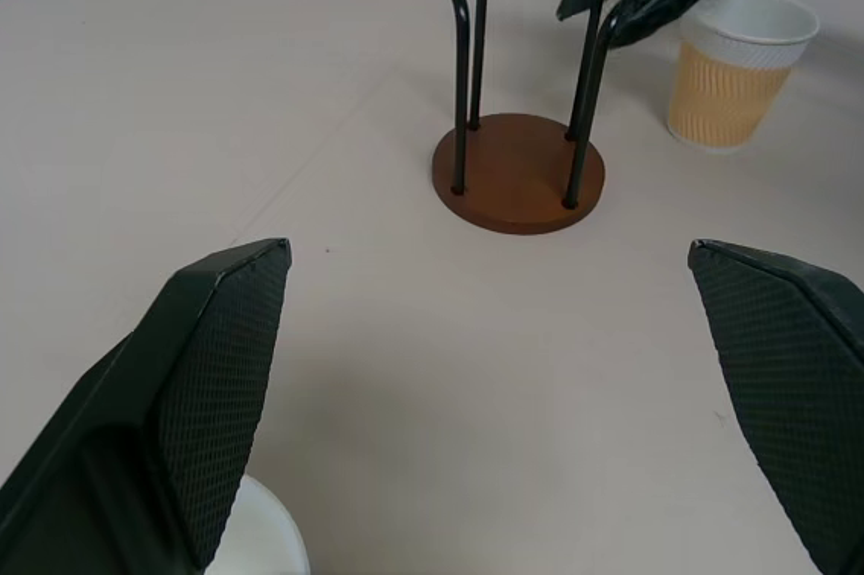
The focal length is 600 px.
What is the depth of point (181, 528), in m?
0.07
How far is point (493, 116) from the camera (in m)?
0.40
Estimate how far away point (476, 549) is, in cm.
22.0
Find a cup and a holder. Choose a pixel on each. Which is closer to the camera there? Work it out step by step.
Cup: pixel (724, 54), depth ≈ 32.1 cm
Holder: pixel (536, 171), depth ≈ 35.8 cm
Comparison: 32.1 < 35.8
Closer: cup
